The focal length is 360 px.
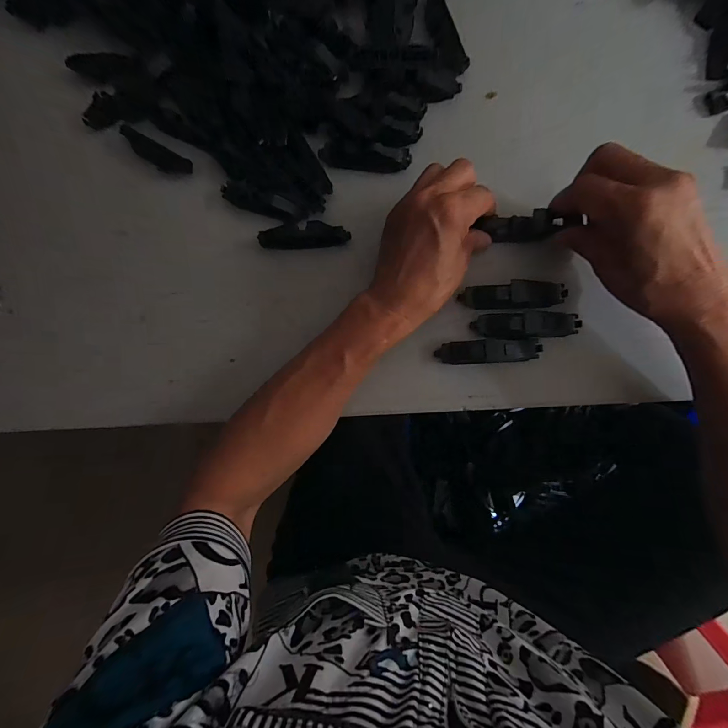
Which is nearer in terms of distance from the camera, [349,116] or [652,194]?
[652,194]

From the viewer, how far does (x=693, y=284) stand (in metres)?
0.21

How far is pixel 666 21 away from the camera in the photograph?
292 millimetres

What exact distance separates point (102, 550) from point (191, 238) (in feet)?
1.29

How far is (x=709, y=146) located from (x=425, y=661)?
42.6cm

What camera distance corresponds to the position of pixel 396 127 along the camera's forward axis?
0.31m

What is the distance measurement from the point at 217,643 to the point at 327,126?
384 mm

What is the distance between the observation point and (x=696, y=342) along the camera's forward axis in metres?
0.23

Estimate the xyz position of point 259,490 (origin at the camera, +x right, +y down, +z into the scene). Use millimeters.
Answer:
(-84, 101, 292)

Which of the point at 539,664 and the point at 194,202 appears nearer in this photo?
the point at 539,664

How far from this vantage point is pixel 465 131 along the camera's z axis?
31.3 centimetres

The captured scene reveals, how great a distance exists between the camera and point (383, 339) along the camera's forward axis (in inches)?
10.49

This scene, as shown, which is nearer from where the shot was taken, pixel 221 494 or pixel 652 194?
pixel 652 194

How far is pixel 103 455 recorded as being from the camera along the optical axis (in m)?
0.44

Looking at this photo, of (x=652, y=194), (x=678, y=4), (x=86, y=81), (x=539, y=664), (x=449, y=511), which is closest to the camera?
(x=652, y=194)

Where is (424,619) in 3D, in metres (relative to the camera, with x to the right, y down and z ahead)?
(0.042, 0.180, 0.256)

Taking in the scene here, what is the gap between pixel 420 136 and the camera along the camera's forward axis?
1.032ft

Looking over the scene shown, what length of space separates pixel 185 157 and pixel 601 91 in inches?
14.44

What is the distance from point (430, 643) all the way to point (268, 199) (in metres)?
0.36

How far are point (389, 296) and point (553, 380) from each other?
0.16m

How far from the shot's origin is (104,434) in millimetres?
431

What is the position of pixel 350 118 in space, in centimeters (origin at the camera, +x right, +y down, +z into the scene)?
(-1.2, -21.1, 31.3)

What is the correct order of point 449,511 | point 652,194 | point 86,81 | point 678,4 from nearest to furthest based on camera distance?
point 652,194 → point 678,4 → point 86,81 → point 449,511
